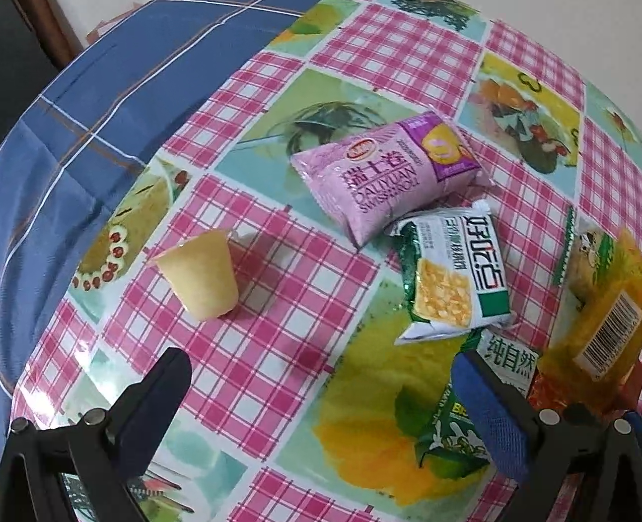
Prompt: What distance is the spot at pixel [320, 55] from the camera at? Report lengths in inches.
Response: Around 8.5 inches

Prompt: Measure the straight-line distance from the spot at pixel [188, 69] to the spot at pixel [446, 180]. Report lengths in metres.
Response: Around 0.233 metres

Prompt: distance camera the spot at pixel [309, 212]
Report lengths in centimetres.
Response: Around 17.3 centimetres

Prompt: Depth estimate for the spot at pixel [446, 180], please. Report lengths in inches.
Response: Around 5.9 inches

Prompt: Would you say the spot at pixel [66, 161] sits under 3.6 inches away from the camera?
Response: No

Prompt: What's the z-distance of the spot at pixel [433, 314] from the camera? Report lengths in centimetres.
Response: Around 13.2 centimetres

